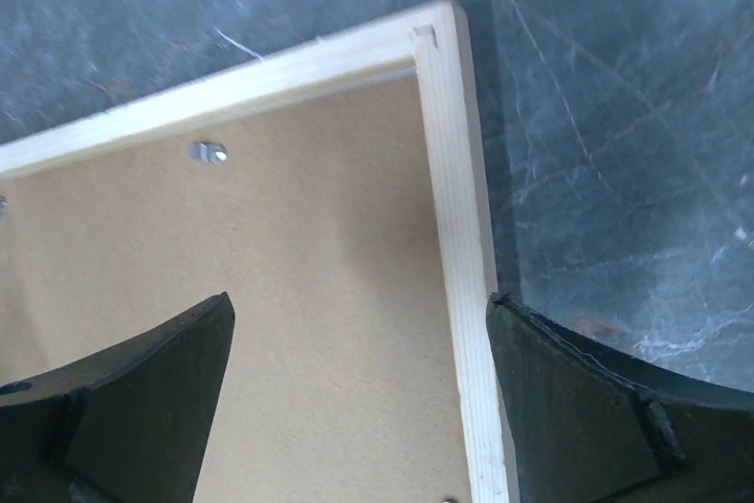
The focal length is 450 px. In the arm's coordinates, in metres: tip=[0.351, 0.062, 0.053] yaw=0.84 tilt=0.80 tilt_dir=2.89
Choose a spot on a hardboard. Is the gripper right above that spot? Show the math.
Hardboard: at (141, 230)
Spot straight below the gripper: (406, 274)
Gap right in the image ≈ -0.156 m
Gap up in the image ≈ 0.011 m
Image right, in the arm's axes = (cos(yaw), sin(yaw)) = (cos(0.84), sin(0.84)) = (0.667, 0.745)
Image up, in the arm's axes = (-sin(yaw), cos(yaw)) = (-0.745, 0.667)
Move = gap right × image right + gap up × image up = -0.156 × (0.667, 0.745) + 0.011 × (-0.745, 0.667) = (-0.112, -0.109) m
Target = tip + move = (0.351, 0.062) + (-0.112, -0.109) = (0.239, -0.047) m
Distance to move = √((-0.112)² + (-0.109)²) = 0.156 m
Lined up (within 0.02 m)? 0.156 ≥ 0.02, so no
